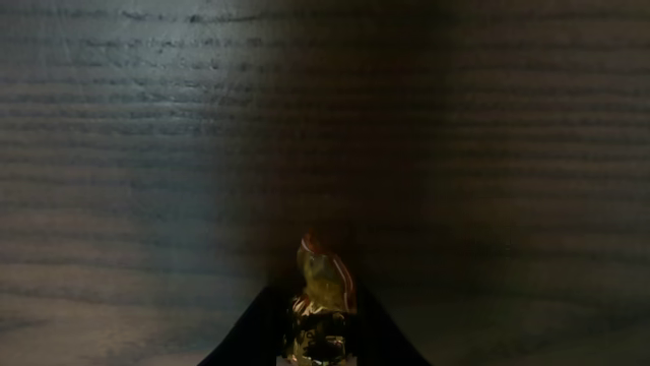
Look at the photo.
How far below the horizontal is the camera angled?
roughly 70°
